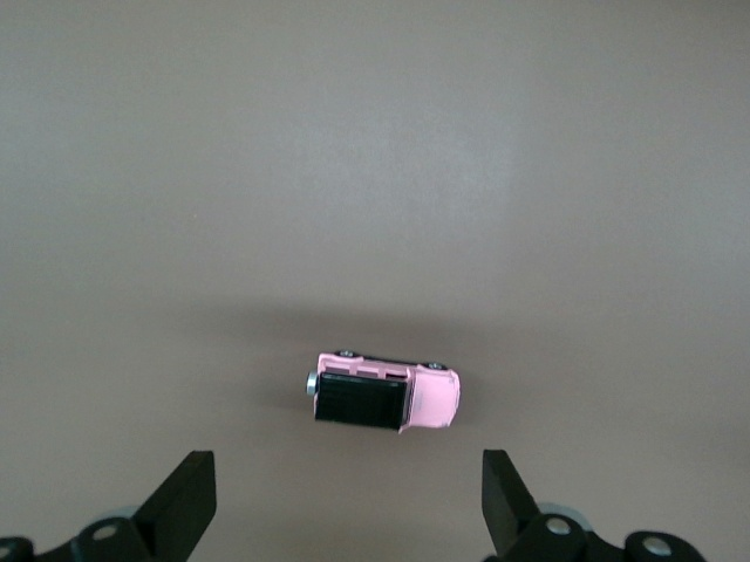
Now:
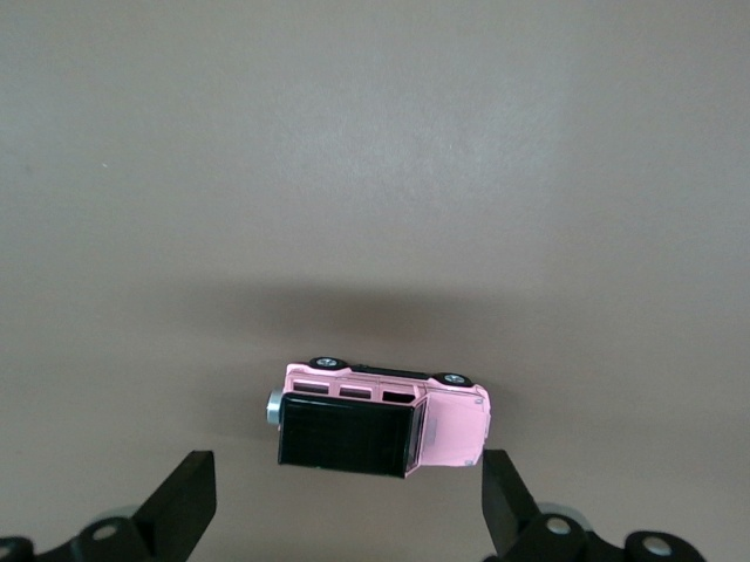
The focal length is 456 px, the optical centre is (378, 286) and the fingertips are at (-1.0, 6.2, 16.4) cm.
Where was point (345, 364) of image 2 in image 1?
[359, 354]
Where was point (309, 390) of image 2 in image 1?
[336, 371]
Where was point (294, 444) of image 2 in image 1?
[326, 406]
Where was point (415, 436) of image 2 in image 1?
[407, 403]
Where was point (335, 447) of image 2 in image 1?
[354, 409]
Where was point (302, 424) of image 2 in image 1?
[332, 393]
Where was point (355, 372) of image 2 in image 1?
[366, 360]
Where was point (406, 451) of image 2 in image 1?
[400, 414]
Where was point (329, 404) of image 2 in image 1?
[350, 380]
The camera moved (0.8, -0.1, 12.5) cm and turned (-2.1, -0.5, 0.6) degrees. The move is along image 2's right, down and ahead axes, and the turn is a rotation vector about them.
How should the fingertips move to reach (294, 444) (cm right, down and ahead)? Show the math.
Match in image 1: (326, 406)
Lens distortion: small
Without the rotation = (326, 406) rotated by (2.1, 0.5, -0.6) degrees = (332, 389)
Shift in y = 389 - 444 = -55 px
Pixels from centre = 389 - 286 = 103 px
Depth = (focal length * move down - pixels from centre * move ahead) / shift = (456 * (-0.1) - 103 * 12.5) / (-55) = (-45.6 - 1287.5) / (-55) = -1333.1 / (-55) = 24.2 cm
Right of the camera = (x - centre x) * depth / focal length = (294 - 378) * 24.2 / 456 = -4.5 cm
Down from the camera = (y - centre y) * depth / focal length = (444 - 286) * 24.2 / 456 = 8.4 cm
Offset = (right, down, depth) - fingertips = (-4.5, 8.4, 24.2) - (-1.0, 6.2, 16.4) = (-3.5, 2.2, 7.8) cm
Between the fingers? no
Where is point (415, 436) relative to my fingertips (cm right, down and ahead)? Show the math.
Match in image 1: (407, 403)
Lens distortion: small
Without the rotation = (407, 403) rotated by (2.1, 0.5, -0.6) degrees = (412, 385)
Shift in y = 385 - 436 = -51 px
Pixels from centre = 385 - 286 = 99 px
Depth = (focal length * move down - pixels from centre * move ahead) / shift = (456 * (-0.1) - 99 * 12.5) / (-51) = (-45.6 - 1237.5) / (-51) = -1283.1 / (-51) = 25.2 cm
Right of the camera = (x - centre x) * depth / focal length = (415 - 378) * 25.2 / 456 = 2.0 cm
Down from the camera = (y - centre y) * depth / focal length = (436 - 286) * 25.2 / 456 = 8.3 cm
Offset = (right, down, depth) - fingertips = (2.0, 8.3, 25.2) - (-1.0, 6.2, 16.4) = (3.0, 2.1, 8.8) cm
Between the fingers? no
